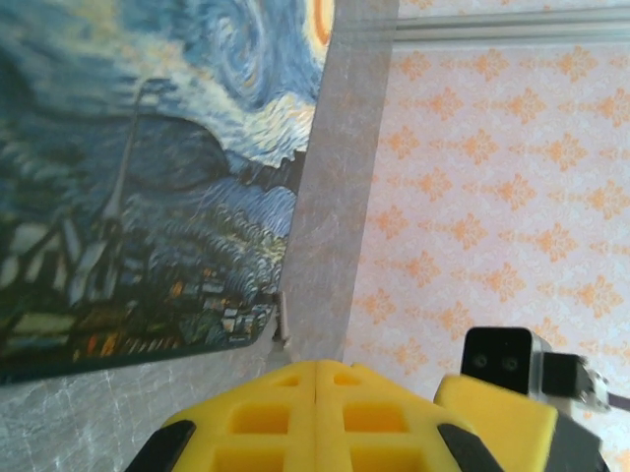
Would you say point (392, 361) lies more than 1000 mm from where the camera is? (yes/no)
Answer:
No
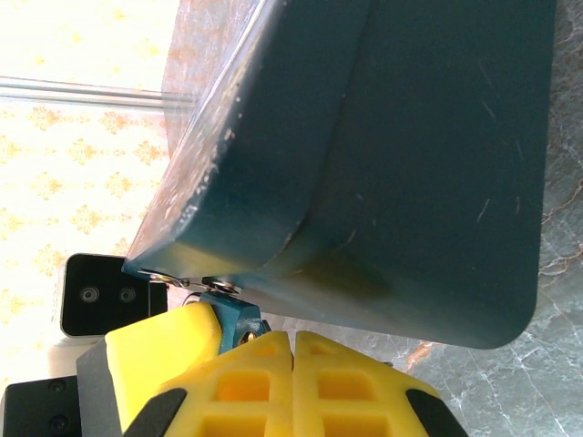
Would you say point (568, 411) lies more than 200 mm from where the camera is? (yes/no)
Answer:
No
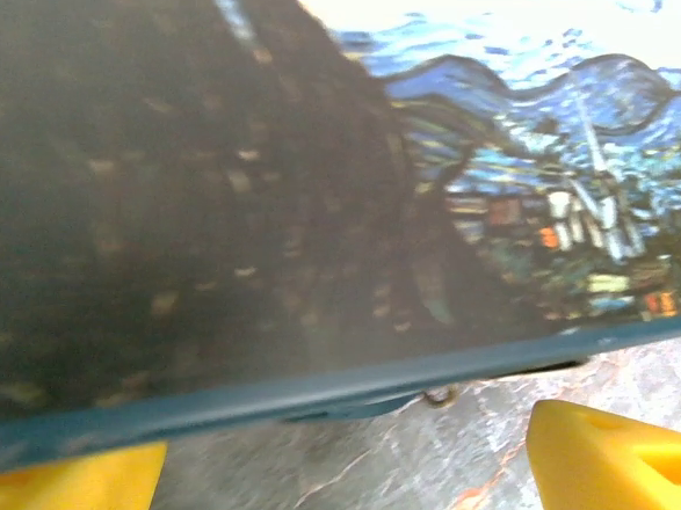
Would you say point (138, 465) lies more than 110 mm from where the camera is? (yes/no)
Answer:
No
